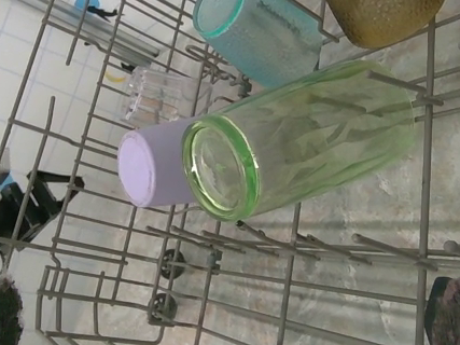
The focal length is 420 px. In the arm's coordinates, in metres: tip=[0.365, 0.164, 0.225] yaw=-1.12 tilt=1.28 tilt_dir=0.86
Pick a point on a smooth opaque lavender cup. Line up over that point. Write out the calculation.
Smooth opaque lavender cup: at (152, 170)
Where the gripper would land: right of the picture
Offset right in the picture: about -0.160 m
Offset up in the picture: about 0.137 m
Picture right, in the arm's axes = (cos(yaw), sin(yaw)) = (cos(-1.12), sin(-1.12)) = (0.436, -0.900)
Picture up, in the arm's axes = (-sin(yaw), cos(yaw)) = (0.900, 0.436)
Move = offset right * picture right + offset up * picture up = -0.160 * (0.436, -0.900) + 0.137 * (0.900, 0.436) = (0.054, 0.204) m
Goal = tip + move = (0.365, 0.164) + (0.054, 0.204) = (0.419, 0.368) m
Length of the move = sqrt(0.054^2 + 0.204^2) = 0.211 m
Already lined up (within 0.02 m)? 0.211 >= 0.02, so no
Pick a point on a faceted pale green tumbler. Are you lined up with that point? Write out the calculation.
Faceted pale green tumbler: at (315, 141)
Where the gripper would land: right of the picture
Offset right in the picture: about -0.043 m
Offset up in the picture: about 0.112 m
Picture right, in the arm's axes = (cos(yaw), sin(yaw)) = (cos(-1.12), sin(-1.12)) = (0.436, -0.900)
Picture up, in the arm's axes = (-sin(yaw), cos(yaw)) = (0.900, 0.436)
Move = offset right * picture right + offset up * picture up = -0.043 * (0.436, -0.900) + 0.112 * (0.900, 0.436) = (0.082, 0.088) m
Goal = tip + move = (0.365, 0.164) + (0.082, 0.088) = (0.447, 0.252) m
Length of the move = sqrt(0.082^2 + 0.088^2) = 0.120 m
Lined up (within 0.02 m)? 0.120 >= 0.02, so no
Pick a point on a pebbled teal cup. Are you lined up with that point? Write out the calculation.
Pebbled teal cup: at (261, 23)
Where the gripper would land: right of the picture
Offset right in the picture: about -0.073 m
Offset up in the picture: about 0.243 m
Picture right, in the arm's axes = (cos(yaw), sin(yaw)) = (cos(-1.12), sin(-1.12)) = (0.436, -0.900)
Picture up, in the arm's axes = (-sin(yaw), cos(yaw)) = (0.900, 0.436)
Move = offset right * picture right + offset up * picture up = -0.073 * (0.436, -0.900) + 0.243 * (0.900, 0.436) = (0.187, 0.172) m
Goal = tip + move = (0.365, 0.164) + (0.187, 0.172) = (0.552, 0.336) m
Length of the move = sqrt(0.187^2 + 0.172^2) = 0.254 m
Lined up (within 0.02 m)? 0.254 >= 0.02, so no
